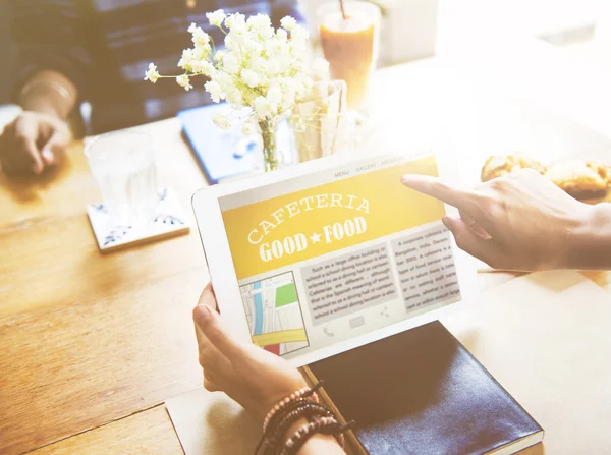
I'm about to grab the tablet at pixel [331, 253]. How wide is it? (in inches)
8.6
how long is the thing, the white coaster at pixel [139, 235]
(in inches)
3.8
How long is the glass of water at pixel [125, 175] from one end to the other? (in inches)
3.9
